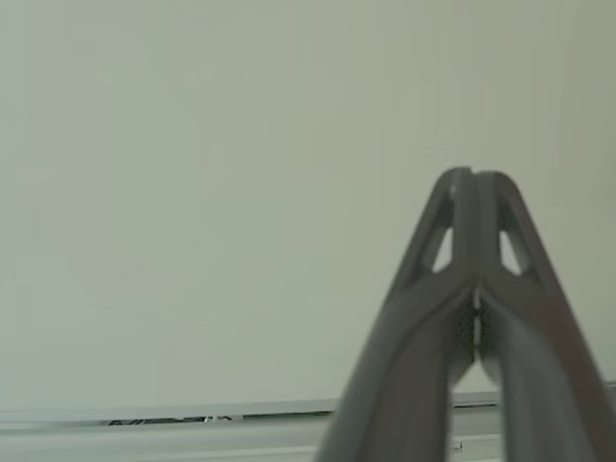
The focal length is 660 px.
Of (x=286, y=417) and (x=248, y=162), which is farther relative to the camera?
(x=286, y=417)

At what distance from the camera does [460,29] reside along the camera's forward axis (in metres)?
0.608

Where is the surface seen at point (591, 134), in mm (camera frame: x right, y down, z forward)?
(304, -100, 658)

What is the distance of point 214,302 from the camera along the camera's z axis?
0.846 metres

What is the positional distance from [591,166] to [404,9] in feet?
0.914

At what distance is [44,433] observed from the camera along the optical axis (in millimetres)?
903

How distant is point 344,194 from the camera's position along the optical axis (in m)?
0.741

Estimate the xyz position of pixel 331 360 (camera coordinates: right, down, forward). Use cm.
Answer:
(3.4, 16.8, 89.6)

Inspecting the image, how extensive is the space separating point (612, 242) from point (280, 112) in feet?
1.385

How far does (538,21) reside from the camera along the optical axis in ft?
1.938

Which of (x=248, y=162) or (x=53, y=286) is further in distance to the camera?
(x=53, y=286)

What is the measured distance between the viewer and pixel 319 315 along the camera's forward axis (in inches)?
33.55

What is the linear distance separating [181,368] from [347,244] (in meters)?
0.286

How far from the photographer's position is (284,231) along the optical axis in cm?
77.8

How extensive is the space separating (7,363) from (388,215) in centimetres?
51.4

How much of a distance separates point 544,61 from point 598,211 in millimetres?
209

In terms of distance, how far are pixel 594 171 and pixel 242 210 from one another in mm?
399

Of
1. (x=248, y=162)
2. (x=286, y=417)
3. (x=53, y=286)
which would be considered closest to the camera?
(x=248, y=162)

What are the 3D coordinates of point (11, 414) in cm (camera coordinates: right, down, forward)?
(-37.7, 23.4, 98.1)

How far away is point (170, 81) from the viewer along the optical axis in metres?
0.676

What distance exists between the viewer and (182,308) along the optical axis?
85.2 cm

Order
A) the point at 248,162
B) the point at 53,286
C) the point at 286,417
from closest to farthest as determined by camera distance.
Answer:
the point at 248,162 → the point at 53,286 → the point at 286,417
